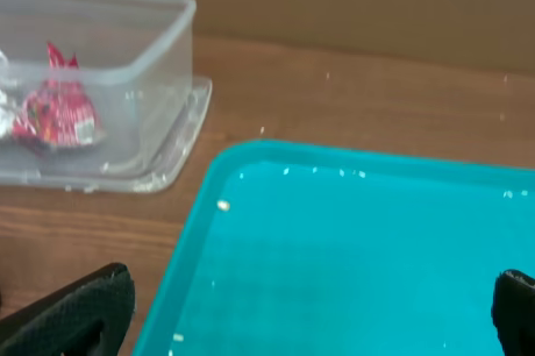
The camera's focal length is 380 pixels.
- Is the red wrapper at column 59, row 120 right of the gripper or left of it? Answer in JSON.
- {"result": "left"}
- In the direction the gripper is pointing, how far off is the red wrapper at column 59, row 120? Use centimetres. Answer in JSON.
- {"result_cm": 18.0}
